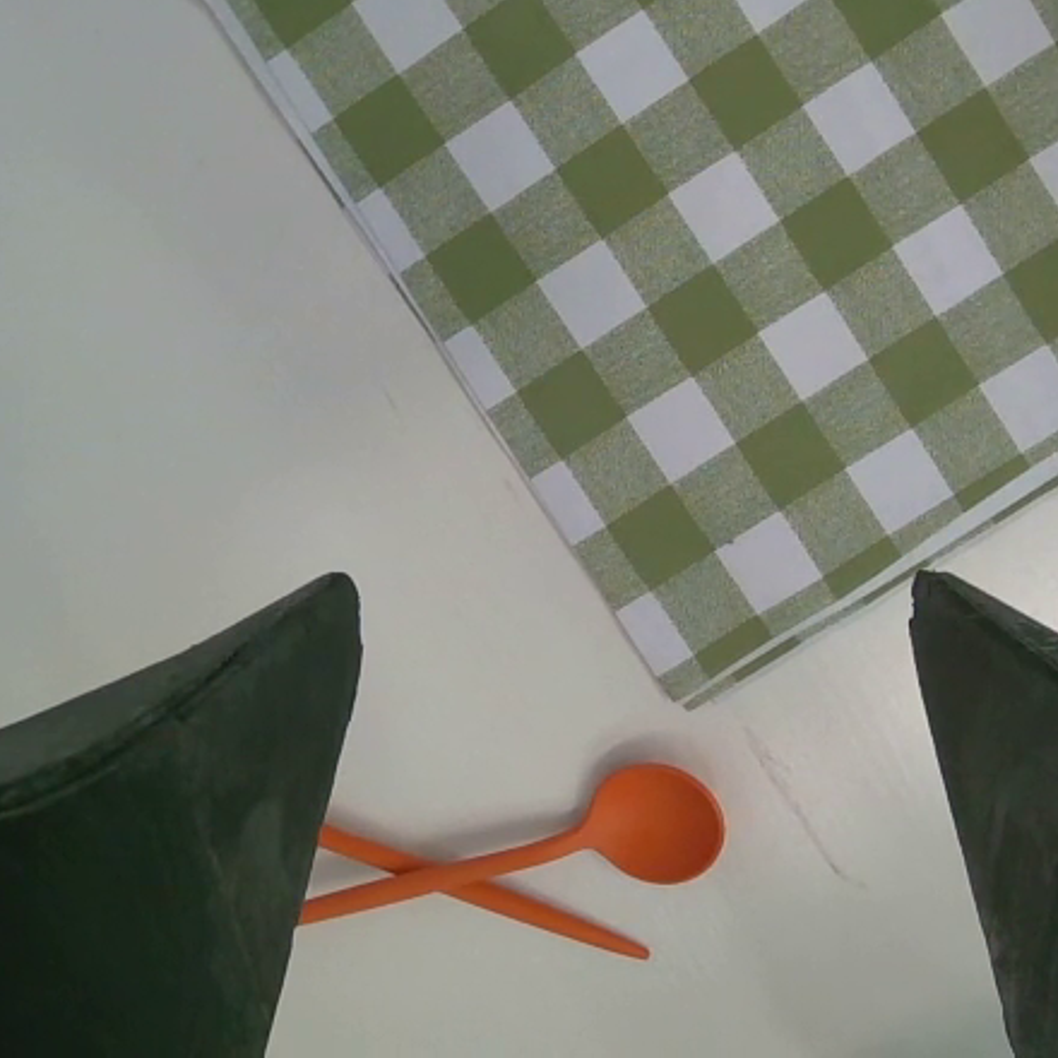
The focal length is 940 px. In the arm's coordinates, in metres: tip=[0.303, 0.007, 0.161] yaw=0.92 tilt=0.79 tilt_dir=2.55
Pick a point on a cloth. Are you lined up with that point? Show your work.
Cloth: at (809, 227)
Going straight down, the gripper lands at: (670, 498)
Gap right in the image: about 0.043 m
Gap up in the image: about 0.083 m
Image right, in the arm's axes = (cos(yaw), sin(yaw)) = (cos(0.92), sin(0.92)) = (0.606, 0.796)
Image up, in the arm's axes = (-sin(yaw), cos(yaw)) = (-0.796, 0.606)
Move = gap right * image right + gap up * image up = 0.043 * (0.606, 0.796) + 0.083 * (-0.796, 0.606) = (-0.040, 0.085) m
Target = tip + move = (0.303, 0.007) + (-0.040, 0.085) = (0.263, 0.092) m
Distance to move = sqrt((-0.040)^2 + 0.085^2) = 0.094 m
Lined up (within 0.02 m)? 0.094 >= 0.02, so no
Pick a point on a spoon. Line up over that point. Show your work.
Spoon: at (652, 818)
Going straight down, the gripper lands at: (670, 498)
Gap right in the image: about -0.006 m
Gap up in the image: about -0.104 m
Image right, in the arm's axes = (cos(yaw), sin(yaw)) = (cos(0.92), sin(0.92)) = (0.606, 0.796)
Image up, in the arm's axes = (-sin(yaw), cos(yaw)) = (-0.796, 0.606)
Move = gap right * image right + gap up * image up = -0.006 * (0.606, 0.796) + (-0.104) * (-0.796, 0.606) = (0.079, -0.068) m
Target = tip + move = (0.303, 0.007) + (0.079, -0.068) = (0.382, -0.061) m
Distance to move = sqrt(0.079^2 + (-0.068)^2) = 0.104 m
Lined up to begin with (within 0.02 m)? 0.104 >= 0.02, so no
